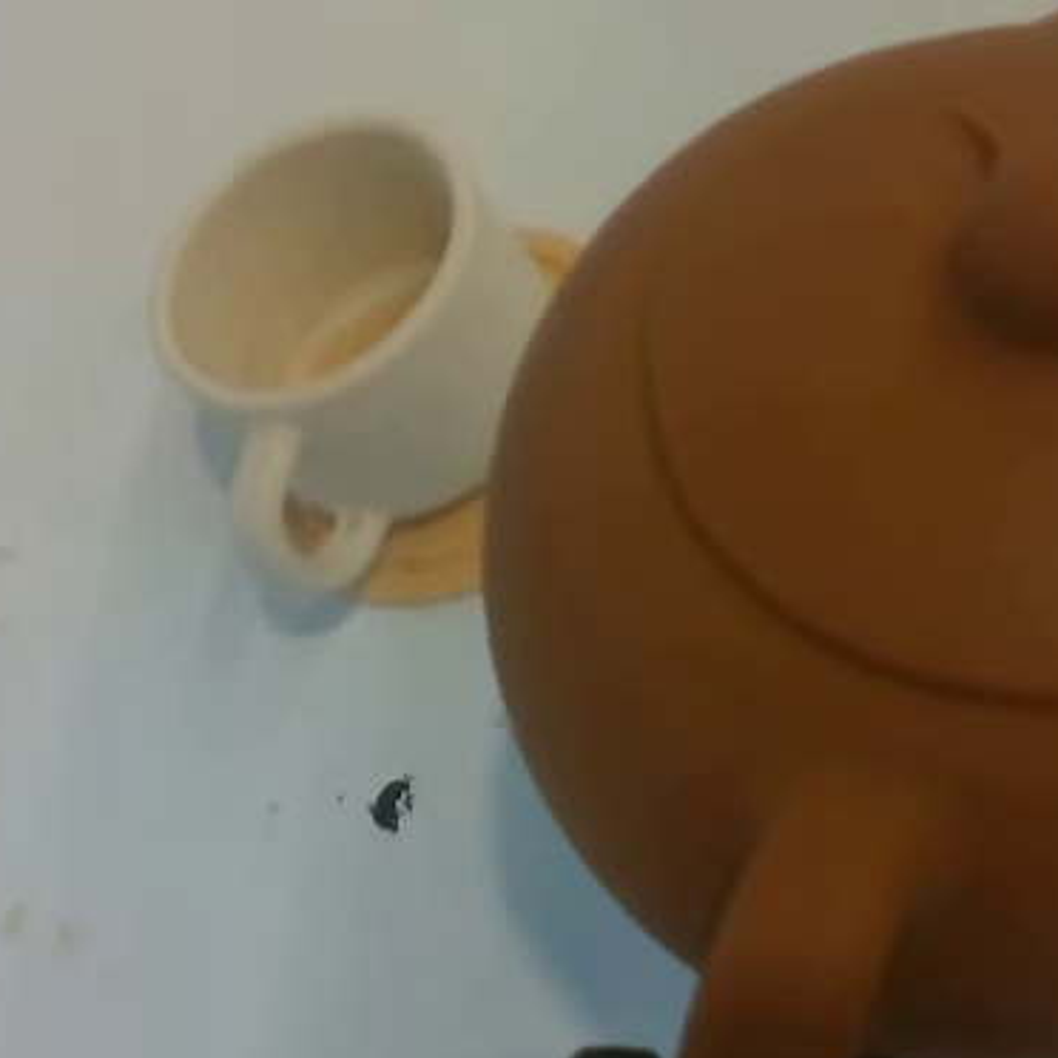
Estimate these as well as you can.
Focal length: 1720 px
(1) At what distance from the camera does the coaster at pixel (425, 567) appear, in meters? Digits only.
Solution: 0.275
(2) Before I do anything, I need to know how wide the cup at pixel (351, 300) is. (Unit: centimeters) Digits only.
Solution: 4.9
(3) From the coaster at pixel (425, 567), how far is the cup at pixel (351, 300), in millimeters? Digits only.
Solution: 52
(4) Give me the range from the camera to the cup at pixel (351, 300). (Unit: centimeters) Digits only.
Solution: 29.3
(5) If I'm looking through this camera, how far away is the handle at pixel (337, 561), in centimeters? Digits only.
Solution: 26.9
